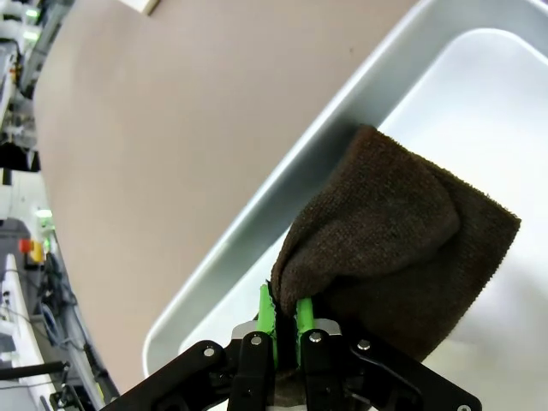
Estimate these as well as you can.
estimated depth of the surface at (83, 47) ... 40.1 cm
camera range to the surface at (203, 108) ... 22.2 cm
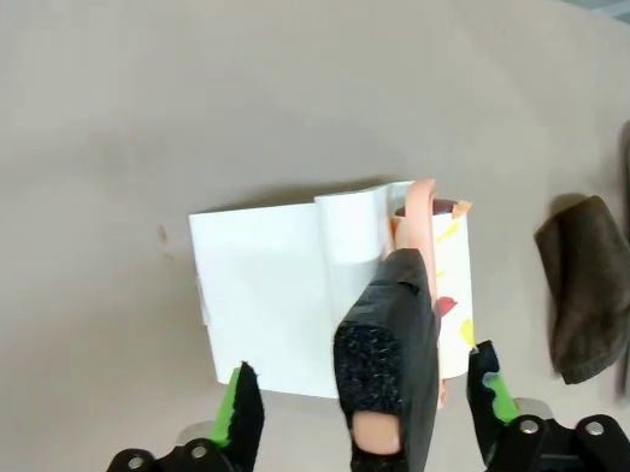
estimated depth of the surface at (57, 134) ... 20.8 cm
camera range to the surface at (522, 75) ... 32.2 cm
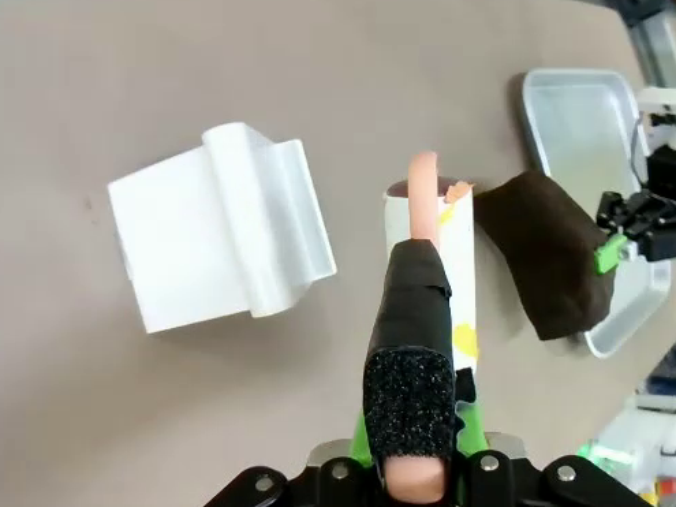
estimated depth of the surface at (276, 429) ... 35.6 cm
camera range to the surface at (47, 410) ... 27.3 cm
